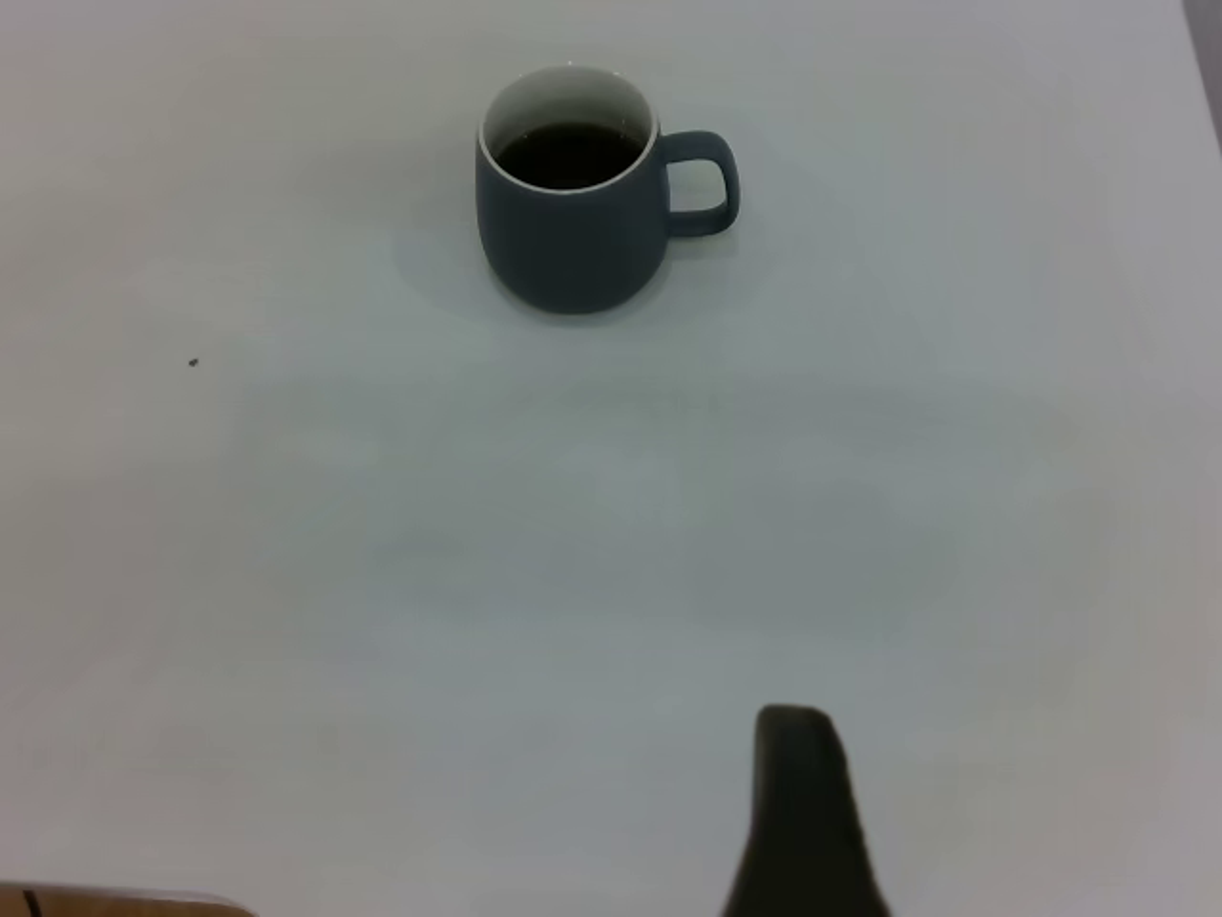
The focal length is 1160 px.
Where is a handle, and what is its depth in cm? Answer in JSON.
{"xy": [694, 144], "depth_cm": 55.0}
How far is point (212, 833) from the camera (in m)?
0.45
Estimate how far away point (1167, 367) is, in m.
0.56
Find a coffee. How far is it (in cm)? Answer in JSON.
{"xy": [562, 157], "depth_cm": 57.0}
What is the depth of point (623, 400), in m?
0.55
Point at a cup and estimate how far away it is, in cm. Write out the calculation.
Location: (575, 247)
Edge pixels: (520, 79), (654, 270)
Apparent size = √((654 − 520)² + (270 − 79)²) = 233 px
True size ≈ 10.9 cm
Distance from the camera = focal length × true size ÷ apparent size = 1160 × 10.9 ÷ 233 = 54.3 cm
